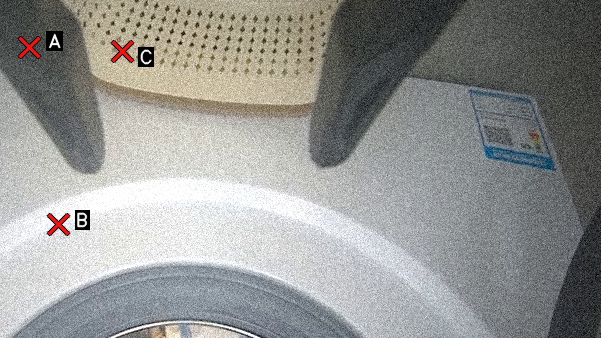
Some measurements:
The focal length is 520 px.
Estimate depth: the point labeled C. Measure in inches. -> 19.7 inches
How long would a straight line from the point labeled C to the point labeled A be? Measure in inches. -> 18.3 inches
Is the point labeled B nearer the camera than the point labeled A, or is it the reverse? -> the point labeled A
